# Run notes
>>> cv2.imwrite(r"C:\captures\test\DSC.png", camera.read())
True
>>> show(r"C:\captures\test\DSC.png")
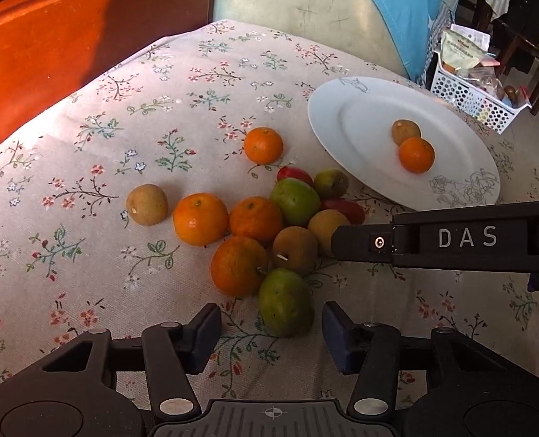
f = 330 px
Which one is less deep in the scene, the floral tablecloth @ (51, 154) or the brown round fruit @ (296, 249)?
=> The brown round fruit is closest.
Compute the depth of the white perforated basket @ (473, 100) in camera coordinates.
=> Estimated at 1.058 metres.
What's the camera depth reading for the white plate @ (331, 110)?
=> Close to 0.303 metres.
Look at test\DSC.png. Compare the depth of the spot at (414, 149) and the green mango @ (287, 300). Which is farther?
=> The spot at (414, 149), it's more distant.
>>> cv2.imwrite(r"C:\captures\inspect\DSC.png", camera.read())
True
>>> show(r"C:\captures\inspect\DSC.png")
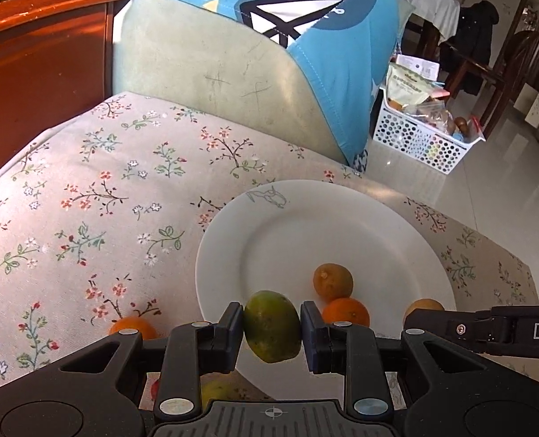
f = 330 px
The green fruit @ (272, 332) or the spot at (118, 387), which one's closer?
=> Should be the spot at (118, 387).
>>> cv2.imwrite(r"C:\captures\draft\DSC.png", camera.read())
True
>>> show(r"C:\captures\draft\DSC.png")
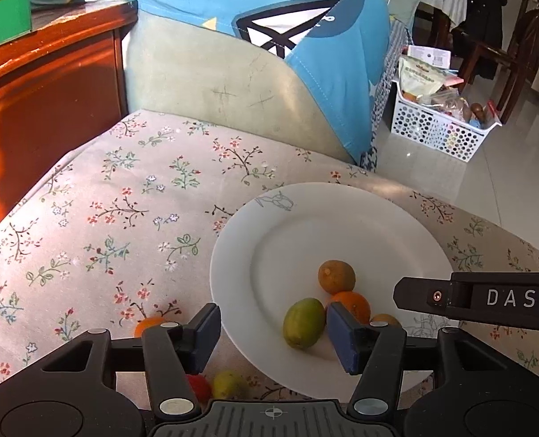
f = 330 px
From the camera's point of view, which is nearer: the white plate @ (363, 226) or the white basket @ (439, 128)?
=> The white plate, it seems.
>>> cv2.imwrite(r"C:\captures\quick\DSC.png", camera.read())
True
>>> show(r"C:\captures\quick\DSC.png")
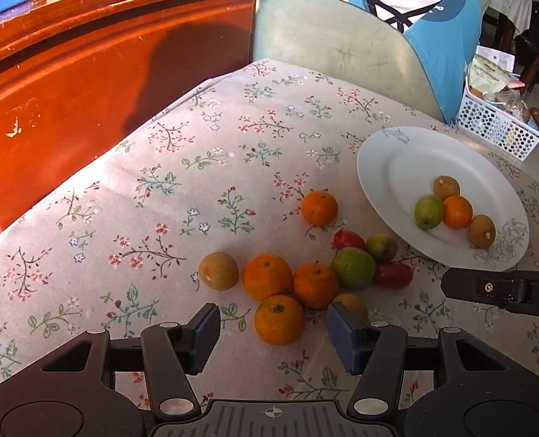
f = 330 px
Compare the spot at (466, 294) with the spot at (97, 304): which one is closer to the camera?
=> The nearer one is the spot at (466, 294).
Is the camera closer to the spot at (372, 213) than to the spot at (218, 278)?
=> No.
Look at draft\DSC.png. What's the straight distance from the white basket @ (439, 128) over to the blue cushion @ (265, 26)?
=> Close to 1.015 metres.
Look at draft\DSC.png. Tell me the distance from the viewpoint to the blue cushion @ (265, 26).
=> Looks like 0.304 metres.
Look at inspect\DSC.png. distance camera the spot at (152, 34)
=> Looks like 0.334 metres.
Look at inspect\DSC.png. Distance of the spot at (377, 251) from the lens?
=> It's about 0.275 metres away.
